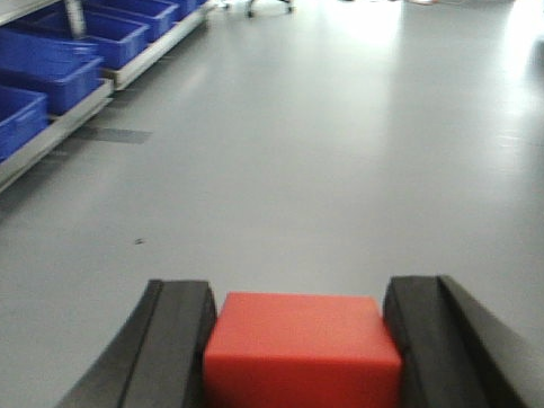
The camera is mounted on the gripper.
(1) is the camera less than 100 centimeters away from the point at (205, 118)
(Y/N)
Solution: N
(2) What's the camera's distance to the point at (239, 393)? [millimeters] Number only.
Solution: 101
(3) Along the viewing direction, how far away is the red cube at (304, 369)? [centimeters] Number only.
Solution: 9.9
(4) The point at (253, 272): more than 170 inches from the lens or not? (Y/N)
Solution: N
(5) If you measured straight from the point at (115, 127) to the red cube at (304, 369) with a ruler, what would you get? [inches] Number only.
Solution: 108.6
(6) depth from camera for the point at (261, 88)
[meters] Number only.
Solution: 3.057
